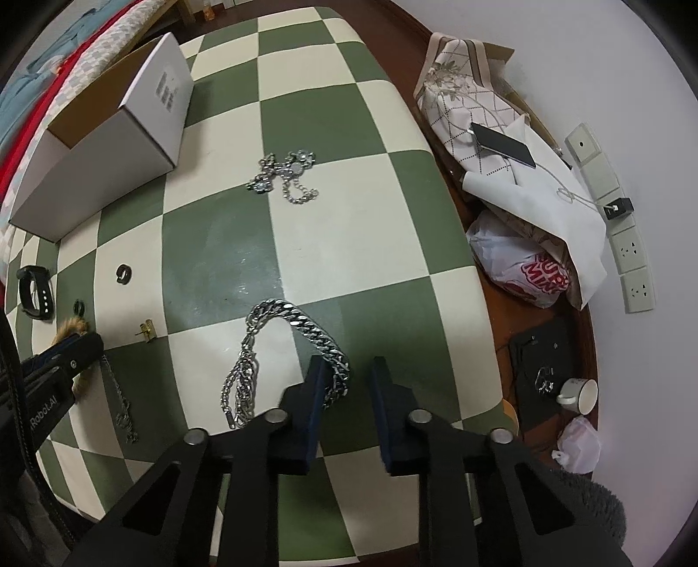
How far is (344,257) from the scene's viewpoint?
137 millimetres

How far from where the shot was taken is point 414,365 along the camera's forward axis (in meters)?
0.129

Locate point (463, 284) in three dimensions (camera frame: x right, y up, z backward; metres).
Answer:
(0.062, 0.007, -0.136)

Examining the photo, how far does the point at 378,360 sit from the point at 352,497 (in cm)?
8.2

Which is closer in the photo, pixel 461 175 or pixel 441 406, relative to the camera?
pixel 441 406

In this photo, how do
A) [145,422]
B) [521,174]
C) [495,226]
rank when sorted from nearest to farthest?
1. [145,422]
2. [521,174]
3. [495,226]

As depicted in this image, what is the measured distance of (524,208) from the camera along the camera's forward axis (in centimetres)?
36.4

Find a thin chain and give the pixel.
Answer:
(122,401)

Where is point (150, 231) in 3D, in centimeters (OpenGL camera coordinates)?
(-13.1, 4.3, -14.0)

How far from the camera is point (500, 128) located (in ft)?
1.452

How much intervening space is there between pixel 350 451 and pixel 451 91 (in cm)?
66.5

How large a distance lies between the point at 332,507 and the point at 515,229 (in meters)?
0.530

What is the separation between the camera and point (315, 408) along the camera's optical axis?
0.088 m

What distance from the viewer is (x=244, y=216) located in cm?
14.1

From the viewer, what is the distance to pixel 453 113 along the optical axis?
1.409 feet

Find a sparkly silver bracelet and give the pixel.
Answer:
(286, 174)

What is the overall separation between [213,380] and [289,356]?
4.5 centimetres

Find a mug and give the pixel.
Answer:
(580, 392)

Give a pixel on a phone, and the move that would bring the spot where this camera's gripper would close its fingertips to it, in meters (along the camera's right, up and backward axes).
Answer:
[506,145], offset (0.327, 0.348, -0.292)

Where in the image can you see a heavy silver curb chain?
(314,332)

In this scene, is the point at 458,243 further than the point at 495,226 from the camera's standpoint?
No

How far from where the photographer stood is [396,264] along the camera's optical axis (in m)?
0.137
